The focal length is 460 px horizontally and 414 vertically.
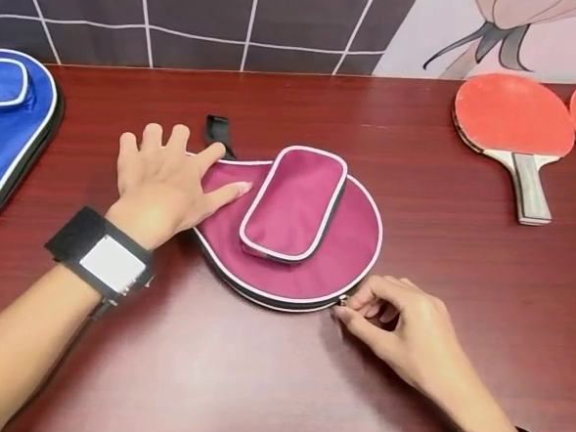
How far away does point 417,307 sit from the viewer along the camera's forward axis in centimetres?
40.2

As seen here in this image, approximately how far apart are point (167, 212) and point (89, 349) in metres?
0.187

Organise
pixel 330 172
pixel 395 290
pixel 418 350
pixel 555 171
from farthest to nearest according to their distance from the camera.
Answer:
pixel 555 171 > pixel 330 172 > pixel 395 290 > pixel 418 350

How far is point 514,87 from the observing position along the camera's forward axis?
2.134ft

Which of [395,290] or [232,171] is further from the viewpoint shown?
[232,171]

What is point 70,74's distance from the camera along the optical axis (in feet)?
1.947

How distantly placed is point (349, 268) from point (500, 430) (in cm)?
18.8

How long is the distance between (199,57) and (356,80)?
0.710 ft

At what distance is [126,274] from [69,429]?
19.0 cm

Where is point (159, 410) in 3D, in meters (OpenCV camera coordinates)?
(-0.121, 0.206, 0.414)

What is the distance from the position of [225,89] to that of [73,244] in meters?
0.363

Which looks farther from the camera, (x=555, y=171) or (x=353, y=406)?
(x=555, y=171)

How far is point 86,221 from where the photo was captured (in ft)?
1.136

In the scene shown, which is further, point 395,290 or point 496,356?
point 496,356

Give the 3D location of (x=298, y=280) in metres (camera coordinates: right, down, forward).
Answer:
(0.010, 0.070, 0.452)

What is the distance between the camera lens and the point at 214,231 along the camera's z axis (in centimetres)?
46.4

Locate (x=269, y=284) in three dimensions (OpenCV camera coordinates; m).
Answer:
(-0.019, 0.076, 0.450)

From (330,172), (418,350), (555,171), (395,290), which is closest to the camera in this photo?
(418,350)

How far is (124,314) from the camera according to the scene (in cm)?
44.6

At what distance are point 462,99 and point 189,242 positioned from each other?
0.412 meters

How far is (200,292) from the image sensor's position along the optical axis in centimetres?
46.1

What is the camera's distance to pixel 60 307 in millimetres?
314

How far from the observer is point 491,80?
2.144ft
